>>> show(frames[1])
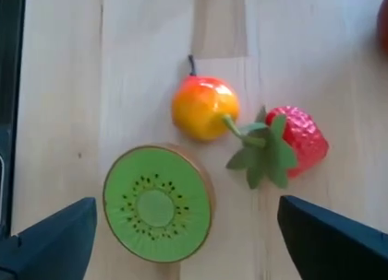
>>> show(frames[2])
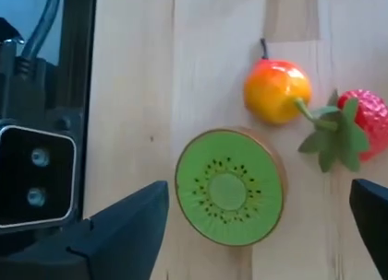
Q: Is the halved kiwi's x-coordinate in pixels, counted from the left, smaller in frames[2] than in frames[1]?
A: No.
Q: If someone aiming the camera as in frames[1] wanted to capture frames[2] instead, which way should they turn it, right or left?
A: Left.
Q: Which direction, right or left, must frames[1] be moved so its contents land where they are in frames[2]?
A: Right.
